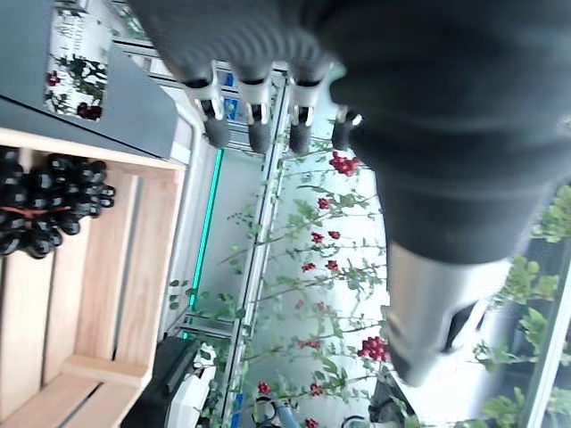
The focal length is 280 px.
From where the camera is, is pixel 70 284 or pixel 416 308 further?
pixel 70 284

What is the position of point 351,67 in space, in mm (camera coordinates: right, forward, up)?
(13, 59, 34)

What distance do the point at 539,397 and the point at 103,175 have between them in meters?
1.015

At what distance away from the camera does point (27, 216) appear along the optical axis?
0.257 m

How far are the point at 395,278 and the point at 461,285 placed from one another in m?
0.015

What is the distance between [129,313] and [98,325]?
0.038 m

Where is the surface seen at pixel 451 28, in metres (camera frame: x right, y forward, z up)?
(0.025, 0.044, 0.031)

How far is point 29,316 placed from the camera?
28.7 cm

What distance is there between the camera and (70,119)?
35.7cm

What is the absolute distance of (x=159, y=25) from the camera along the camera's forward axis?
0.073m

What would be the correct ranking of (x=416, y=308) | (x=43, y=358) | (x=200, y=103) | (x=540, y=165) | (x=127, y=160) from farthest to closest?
(x=43, y=358), (x=127, y=160), (x=200, y=103), (x=416, y=308), (x=540, y=165)

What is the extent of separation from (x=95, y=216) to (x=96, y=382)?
0.204 meters

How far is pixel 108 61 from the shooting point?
1.326 feet

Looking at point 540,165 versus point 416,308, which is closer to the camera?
point 540,165

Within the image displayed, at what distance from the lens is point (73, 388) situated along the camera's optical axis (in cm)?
33.1

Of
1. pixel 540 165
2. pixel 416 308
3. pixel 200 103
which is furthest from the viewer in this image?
pixel 200 103

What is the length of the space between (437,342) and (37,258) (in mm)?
340

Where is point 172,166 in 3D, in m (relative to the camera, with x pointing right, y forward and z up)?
(-0.144, 0.339, 0.077)

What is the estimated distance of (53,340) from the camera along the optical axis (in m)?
0.325

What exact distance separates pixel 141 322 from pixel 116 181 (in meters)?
0.184

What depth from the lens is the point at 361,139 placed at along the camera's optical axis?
0.213ft

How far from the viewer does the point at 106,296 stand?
0.357 m

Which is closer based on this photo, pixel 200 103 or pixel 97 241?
pixel 200 103
